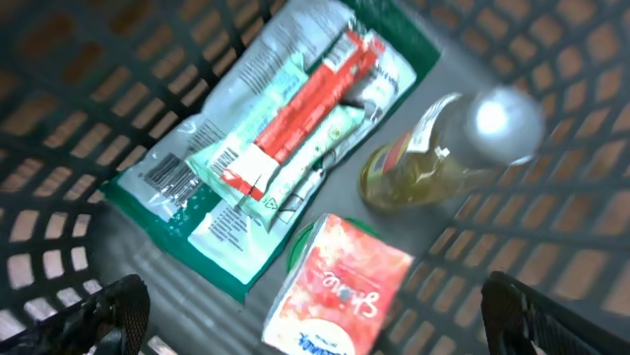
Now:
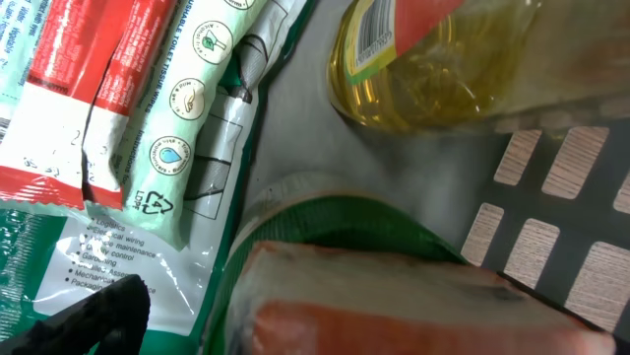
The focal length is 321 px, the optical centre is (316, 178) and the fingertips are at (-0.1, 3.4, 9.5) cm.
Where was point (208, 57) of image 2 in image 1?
[314, 153]
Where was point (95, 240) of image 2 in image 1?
[227, 215]
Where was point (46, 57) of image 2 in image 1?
[262, 137]
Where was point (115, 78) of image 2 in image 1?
[282, 151]
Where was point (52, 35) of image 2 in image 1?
[268, 131]
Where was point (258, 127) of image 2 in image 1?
[318, 189]
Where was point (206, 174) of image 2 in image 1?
[291, 201]
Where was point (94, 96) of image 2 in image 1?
[273, 155]
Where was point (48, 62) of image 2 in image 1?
[262, 139]
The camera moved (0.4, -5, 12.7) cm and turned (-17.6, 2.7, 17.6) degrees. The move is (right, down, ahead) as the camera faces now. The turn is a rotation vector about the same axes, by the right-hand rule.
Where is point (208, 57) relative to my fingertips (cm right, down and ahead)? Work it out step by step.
In image 1: (314, 153)
Lens distortion: small
Corrected for the turn = (314, 153) rotated by (17.6, -2.7, -17.6) degrees = (274, 54)
Shift in x = 274 - 208 = 66 px
Pixels from centre = 274 - 316 = -42 px
Depth = (focal length × move right - pixels from centre × move ahead) / shift = (321 × 0.4 - (-42) × 12.7) / 66 = (128.4 - (-533.4)) / 66 = 661.8 / 66 = 10.0 cm
Right of the camera = (x - centre x) × depth / focal length = (208 - 316) × 10.0 / 321 = -3.4 cm
Down from the camera = (y - centre y) × depth / focal length = (57 - 178) × 10.0 / 321 = -3.8 cm
Offset = (right, down, depth) - fingertips = (-3.4, -3.8, 10.0) - (-0.1, 3.4, 9.5) = (-3.3, -7.2, 0.5) cm
If I closed now, would that point be between the fingertips? no
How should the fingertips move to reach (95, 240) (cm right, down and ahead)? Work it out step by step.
In image 1: (227, 215)
Lens distortion: small
Corrected for the turn = (227, 215) rotated by (17.6, -2.7, -17.6) degrees = (211, 145)
Shift in x = 211 - 95 = 116 px
Pixels from centre = 211 - 316 = -105 px
Depth = (focal length × move right - pixels from centre × move ahead) / shift = (321 × 0.4 - (-105) × 12.7) / 116 = (128.4 - (-1333.5)) / 116 = 1461.9 / 116 = 12.6 cm
Right of the camera = (x - centre x) × depth / focal length = (95 - 316) × 12.6 / 321 = -8.7 cm
Down from the camera = (y - centre y) × depth / focal length = (240 - 178) × 12.6 / 321 = 2.4 cm
Offset = (right, down, depth) - fingertips = (-8.7, 2.4, 12.6) - (-0.1, 3.4, 9.5) = (-8.6, -1.0, 3.1) cm
If I closed now, would that point be between the fingertips? no
